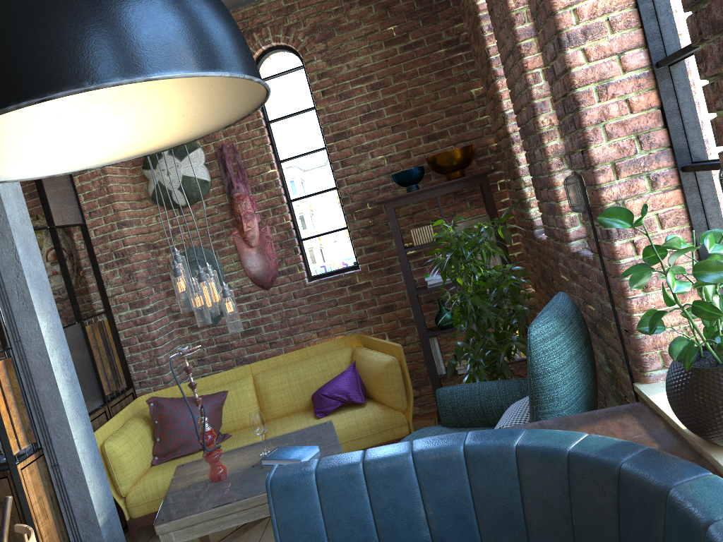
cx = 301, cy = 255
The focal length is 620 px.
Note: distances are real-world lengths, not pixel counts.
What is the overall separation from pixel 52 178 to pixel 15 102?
155 inches

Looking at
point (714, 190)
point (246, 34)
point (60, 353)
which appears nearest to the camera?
point (714, 190)

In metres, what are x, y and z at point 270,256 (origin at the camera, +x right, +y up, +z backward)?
(-0.24, -0.01, -4.67)

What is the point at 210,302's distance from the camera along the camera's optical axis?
3115 mm

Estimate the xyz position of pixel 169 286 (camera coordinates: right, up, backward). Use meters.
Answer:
(-1.04, -0.25, -4.90)

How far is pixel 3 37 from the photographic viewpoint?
0.71 metres

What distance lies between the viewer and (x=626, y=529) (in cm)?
161

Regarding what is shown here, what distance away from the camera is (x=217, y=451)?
3.17 meters

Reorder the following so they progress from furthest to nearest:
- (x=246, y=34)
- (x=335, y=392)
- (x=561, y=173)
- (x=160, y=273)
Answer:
(x=160, y=273), (x=246, y=34), (x=335, y=392), (x=561, y=173)

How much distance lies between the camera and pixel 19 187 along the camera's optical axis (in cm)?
358

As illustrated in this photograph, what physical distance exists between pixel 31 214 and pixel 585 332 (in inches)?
169

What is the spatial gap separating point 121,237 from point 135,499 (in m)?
1.81

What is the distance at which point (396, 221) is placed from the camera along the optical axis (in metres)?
4.17

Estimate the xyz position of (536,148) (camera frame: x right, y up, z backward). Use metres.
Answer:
(1.11, 0.51, -2.96)

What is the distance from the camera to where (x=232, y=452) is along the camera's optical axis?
355 centimetres

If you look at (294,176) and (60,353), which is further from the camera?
(294,176)

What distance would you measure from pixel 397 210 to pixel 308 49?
52.5 inches

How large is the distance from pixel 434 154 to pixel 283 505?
9.65ft

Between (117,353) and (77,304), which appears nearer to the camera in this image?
(77,304)

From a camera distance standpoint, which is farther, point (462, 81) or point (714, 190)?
point (462, 81)

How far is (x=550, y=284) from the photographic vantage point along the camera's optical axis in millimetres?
3540

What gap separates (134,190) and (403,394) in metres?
2.56

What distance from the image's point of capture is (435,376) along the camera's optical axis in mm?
4223
